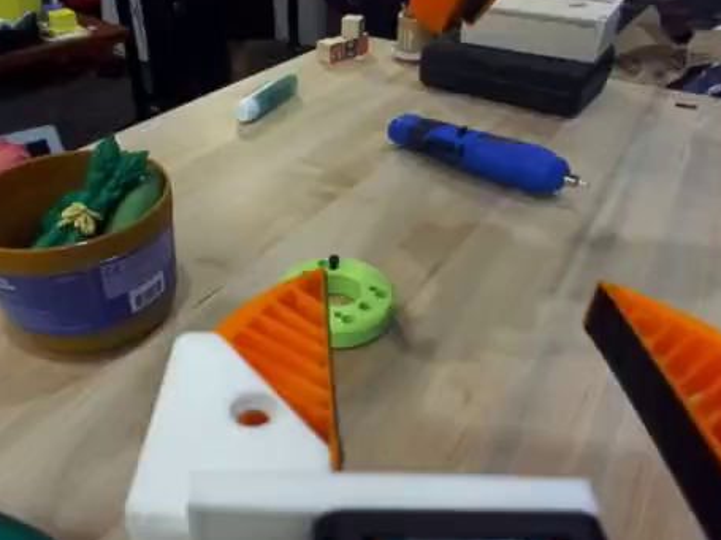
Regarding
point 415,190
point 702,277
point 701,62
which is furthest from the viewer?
point 701,62

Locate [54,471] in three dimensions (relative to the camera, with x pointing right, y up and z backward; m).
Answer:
(-0.175, -0.116, -0.321)

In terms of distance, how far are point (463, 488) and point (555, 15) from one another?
789 millimetres

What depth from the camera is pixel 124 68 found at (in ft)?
11.800

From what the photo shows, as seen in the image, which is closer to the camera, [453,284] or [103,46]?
[453,284]

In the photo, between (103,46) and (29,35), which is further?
(103,46)

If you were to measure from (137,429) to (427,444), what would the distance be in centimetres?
17.6

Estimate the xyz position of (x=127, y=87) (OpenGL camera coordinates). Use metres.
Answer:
(-1.381, 1.081, -3.343)

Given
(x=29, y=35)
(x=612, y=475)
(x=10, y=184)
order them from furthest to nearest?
1. (x=29, y=35)
2. (x=10, y=184)
3. (x=612, y=475)

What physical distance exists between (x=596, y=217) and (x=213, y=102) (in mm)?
522

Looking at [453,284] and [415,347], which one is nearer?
[415,347]

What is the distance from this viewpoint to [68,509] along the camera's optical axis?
0.993ft

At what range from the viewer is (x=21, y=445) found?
0.332 meters

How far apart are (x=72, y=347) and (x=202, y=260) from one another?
0.461 feet

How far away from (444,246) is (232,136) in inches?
12.91

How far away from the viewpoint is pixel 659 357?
0.126 metres

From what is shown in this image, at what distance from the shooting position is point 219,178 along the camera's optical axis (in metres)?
0.613

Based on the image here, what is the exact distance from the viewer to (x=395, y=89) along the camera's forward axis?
0.853 meters

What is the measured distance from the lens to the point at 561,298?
0.465 metres

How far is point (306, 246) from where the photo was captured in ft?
1.683

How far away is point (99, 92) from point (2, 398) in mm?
3360

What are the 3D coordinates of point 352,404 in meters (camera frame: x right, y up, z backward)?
(-0.005, -0.086, -0.370)

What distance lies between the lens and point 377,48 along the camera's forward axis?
3.350 ft
